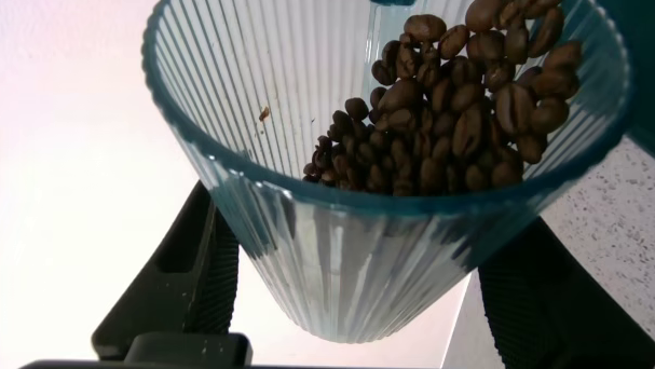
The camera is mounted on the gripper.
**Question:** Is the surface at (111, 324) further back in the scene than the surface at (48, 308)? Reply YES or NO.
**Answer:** NO.

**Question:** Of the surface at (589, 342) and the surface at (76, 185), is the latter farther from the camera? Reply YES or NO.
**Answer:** YES.

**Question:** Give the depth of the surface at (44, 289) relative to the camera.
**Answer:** About 46.0 cm.

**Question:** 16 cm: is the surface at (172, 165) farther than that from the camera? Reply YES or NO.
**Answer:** YES.

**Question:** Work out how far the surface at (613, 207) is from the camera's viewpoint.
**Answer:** About 21.2 cm.

